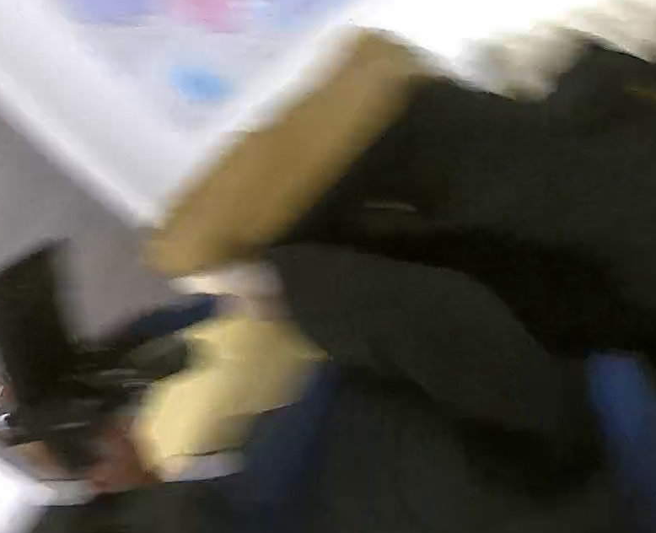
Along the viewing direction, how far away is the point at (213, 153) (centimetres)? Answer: approx. 84.2 cm
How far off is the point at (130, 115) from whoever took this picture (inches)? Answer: approx. 34.4 in
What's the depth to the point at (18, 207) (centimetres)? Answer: approx. 133.2 cm
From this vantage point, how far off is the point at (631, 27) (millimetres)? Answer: approx. 277 mm
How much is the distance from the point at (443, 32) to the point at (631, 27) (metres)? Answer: approx. 0.164 m
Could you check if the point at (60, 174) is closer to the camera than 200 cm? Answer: yes
